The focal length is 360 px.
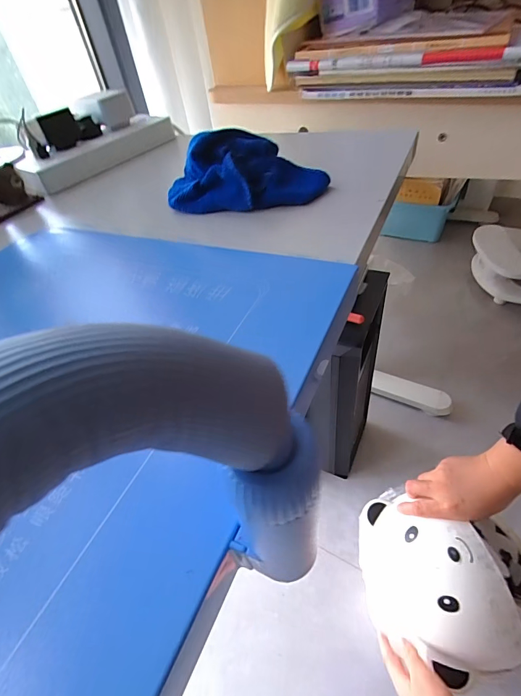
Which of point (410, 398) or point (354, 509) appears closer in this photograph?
point (354, 509)

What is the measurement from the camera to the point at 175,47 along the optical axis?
0.652 m

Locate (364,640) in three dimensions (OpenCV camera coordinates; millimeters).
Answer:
(195, 549, 675)

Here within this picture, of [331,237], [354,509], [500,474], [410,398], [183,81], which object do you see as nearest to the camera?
[500,474]

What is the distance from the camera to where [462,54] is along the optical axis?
0.441 meters

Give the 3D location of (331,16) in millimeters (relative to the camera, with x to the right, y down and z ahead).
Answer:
(103, -485, 526)

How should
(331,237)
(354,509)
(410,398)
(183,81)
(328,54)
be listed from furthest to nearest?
(410,398)
(354,509)
(183,81)
(331,237)
(328,54)

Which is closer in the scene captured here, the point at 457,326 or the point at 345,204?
the point at 345,204

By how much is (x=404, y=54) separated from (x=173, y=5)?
0.414 meters

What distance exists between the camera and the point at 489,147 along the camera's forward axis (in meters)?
0.527

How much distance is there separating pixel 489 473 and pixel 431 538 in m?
0.108

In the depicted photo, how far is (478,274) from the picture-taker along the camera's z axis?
1.270m

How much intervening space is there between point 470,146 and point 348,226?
20.4 cm

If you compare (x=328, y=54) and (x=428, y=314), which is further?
(x=428, y=314)

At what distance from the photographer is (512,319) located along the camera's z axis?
1166mm

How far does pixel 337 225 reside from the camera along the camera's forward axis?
617mm

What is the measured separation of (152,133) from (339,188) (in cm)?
28.0

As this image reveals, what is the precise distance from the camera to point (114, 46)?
0.807m

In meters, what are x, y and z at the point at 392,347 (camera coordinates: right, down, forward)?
(0.445, -0.003, 1.208)

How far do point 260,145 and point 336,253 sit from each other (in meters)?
0.363

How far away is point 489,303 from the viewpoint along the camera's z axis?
48.44 inches

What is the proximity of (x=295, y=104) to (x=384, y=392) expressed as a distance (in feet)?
2.333

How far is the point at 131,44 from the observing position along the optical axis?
71.4 cm
